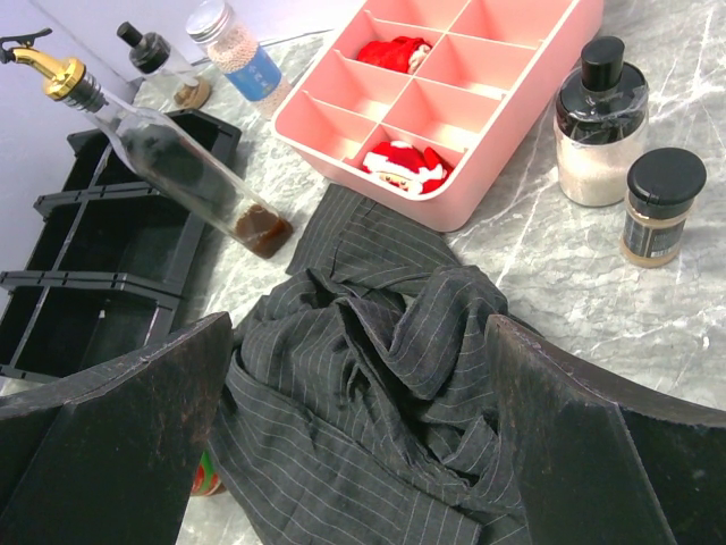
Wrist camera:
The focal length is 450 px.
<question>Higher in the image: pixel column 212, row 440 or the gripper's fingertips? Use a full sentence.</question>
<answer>In the image, the gripper's fingertips appear higher than pixel column 212, row 440.</answer>
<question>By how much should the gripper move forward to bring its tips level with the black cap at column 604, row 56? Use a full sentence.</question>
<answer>Measured along the approach axis, the fingertips are short of the black cap at column 604, row 56 by 20.3 cm.</answer>
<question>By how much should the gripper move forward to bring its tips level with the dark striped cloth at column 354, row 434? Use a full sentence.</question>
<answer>Measured along the approach axis, the fingertips are short of the dark striped cloth at column 354, row 434 by 5.1 cm.</answer>
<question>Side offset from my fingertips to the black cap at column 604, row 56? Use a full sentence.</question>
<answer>The lateral offset of the black cap at column 604, row 56 from the gripper fingertips is 15.0 cm right.</answer>
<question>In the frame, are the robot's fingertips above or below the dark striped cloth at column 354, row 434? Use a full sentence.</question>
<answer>In the frame, the robot's fingertips are above the dark striped cloth at column 354, row 434.</answer>
